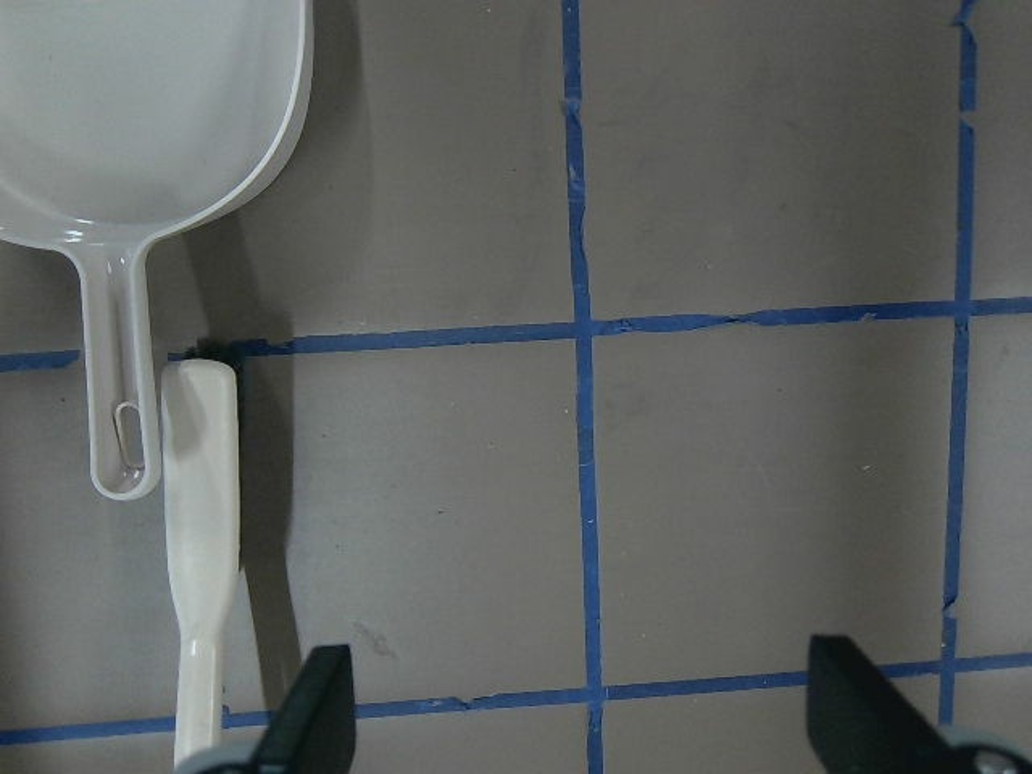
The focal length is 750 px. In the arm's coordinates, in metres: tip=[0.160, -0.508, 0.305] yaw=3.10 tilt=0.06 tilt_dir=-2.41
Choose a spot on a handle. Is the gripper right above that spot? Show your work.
Handle: pixel (113, 281)
Going straight down, the gripper lands at: (520, 445)
Offset right in the image: about -0.205 m
Offset up in the image: about 0.100 m
Image right, in the arm's axes = (cos(yaw), sin(yaw)) = (cos(3.10), sin(3.10)) = (-0.999, 0.042)
Image up, in the arm's axes = (-sin(yaw), cos(yaw)) = (-0.042, -0.999)
Move = offset right * image right + offset up * image up = -0.205 * (-0.999, 0.042) + 0.100 * (-0.042, -0.999) = (0.201, -0.109) m
Target = tip + move = (0.160, -0.508) + (0.201, -0.109) = (0.361, -0.617) m
Distance to move = sqrt(0.201^2 + (-0.109)^2) = 0.229 m
Lined up (within 0.02 m)? 0.229 >= 0.02, so no
